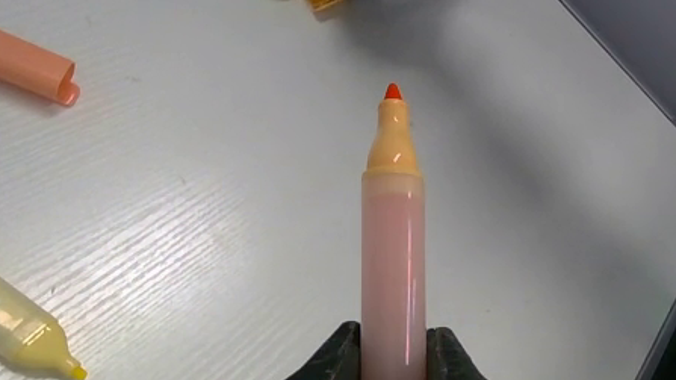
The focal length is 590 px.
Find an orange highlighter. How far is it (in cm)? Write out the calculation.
Location: (393, 211)
Edges: (362, 316), (424, 316)
Apparent size = 424 − 362 = 62 px
Real size ≈ 1.3 cm
Distance from the camera = focal length × real size ÷ apparent size = 590 × 1.3 ÷ 62 = 12.4 cm
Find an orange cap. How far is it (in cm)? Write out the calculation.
Location: (0, 55)
Edges: (18, 85), (35, 46)
Apparent size = √((35 − 18)² + (85 − 46)²) = 43 px
Real size ≈ 2.1 cm
Distance from the camera = focal length × real size ÷ apparent size = 590 × 2.1 ÷ 43 = 28.8 cm
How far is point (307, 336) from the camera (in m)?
0.31
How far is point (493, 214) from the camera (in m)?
0.42
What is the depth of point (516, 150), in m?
0.46
